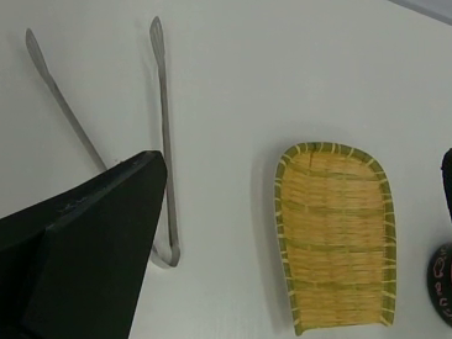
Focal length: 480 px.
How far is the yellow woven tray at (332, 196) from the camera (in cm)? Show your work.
Actual span ≈ 20.7 cm
Edge pixels: (327, 143), (347, 324)
Span in pixels = √((347 − 327)² + (324 − 143)²) = 182 px
Distance from the camera = focal length × actual span ÷ span in pixels = 480 × 20.7 ÷ 182 = 54.6 cm
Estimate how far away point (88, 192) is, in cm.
10.7
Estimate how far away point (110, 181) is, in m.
0.114
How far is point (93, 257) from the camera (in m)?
0.101
